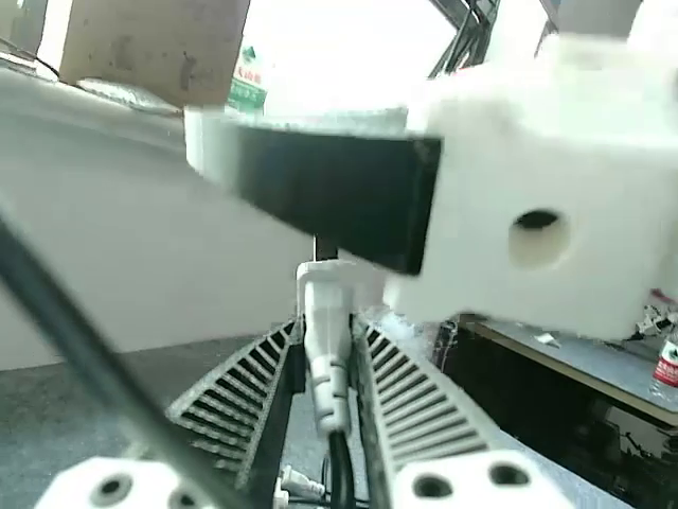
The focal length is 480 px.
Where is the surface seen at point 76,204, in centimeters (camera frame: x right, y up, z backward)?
(-25.6, 5.2, -46.8)

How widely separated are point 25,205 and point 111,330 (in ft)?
0.549

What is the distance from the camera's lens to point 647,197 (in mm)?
79

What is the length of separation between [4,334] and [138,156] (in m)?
0.211

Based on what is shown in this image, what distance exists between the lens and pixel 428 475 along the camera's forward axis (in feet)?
0.249

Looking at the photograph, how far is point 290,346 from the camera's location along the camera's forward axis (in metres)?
0.123

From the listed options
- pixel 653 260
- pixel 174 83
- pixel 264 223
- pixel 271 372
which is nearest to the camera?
pixel 653 260

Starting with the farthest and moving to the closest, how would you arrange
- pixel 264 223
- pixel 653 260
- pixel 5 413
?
1. pixel 264 223
2. pixel 5 413
3. pixel 653 260

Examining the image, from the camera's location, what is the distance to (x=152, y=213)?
53.5 centimetres

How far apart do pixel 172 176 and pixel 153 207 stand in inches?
1.58

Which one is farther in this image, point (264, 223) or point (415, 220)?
point (264, 223)

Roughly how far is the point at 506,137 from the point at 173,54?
0.521 m

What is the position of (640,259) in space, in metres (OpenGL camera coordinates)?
(0.051, 0.000, -0.081)

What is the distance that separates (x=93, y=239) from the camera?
0.493m

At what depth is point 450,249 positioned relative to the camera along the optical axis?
0.086 m

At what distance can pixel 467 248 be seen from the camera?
86 mm

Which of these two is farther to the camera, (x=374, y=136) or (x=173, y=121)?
(x=173, y=121)

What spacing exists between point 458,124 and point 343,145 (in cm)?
2.0

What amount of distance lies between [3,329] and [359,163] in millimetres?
491

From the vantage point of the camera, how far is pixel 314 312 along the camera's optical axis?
130mm

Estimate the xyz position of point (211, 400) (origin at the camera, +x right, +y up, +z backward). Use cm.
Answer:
(-2.6, -2.9, -9.7)

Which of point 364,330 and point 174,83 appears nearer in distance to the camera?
point 364,330

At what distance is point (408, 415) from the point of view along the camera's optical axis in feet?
0.306
